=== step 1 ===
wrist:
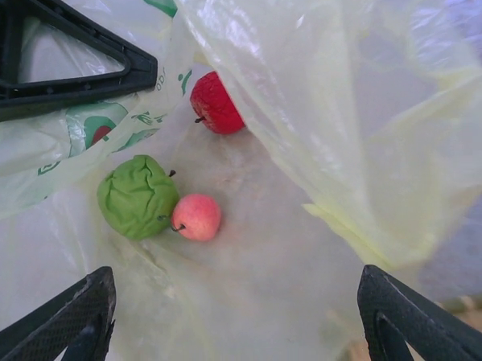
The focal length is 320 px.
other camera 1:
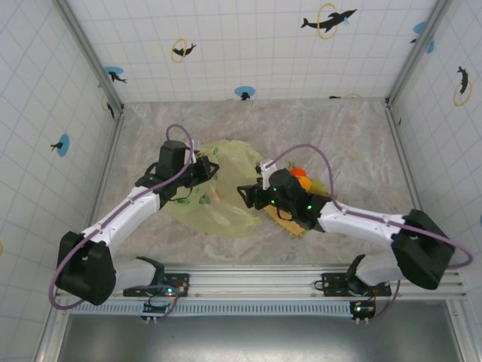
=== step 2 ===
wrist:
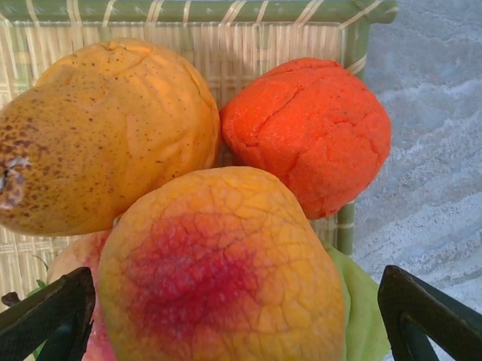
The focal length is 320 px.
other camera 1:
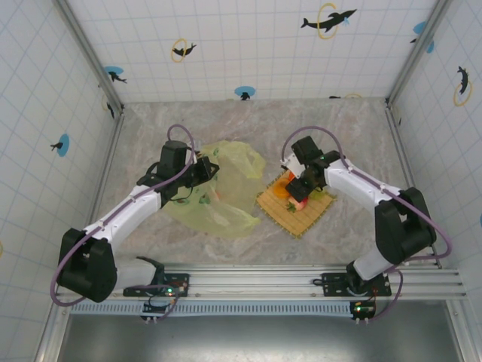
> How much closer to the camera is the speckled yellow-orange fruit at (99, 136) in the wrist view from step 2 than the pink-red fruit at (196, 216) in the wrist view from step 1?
188 millimeters
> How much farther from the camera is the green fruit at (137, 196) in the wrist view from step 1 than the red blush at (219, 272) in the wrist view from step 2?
188 millimeters
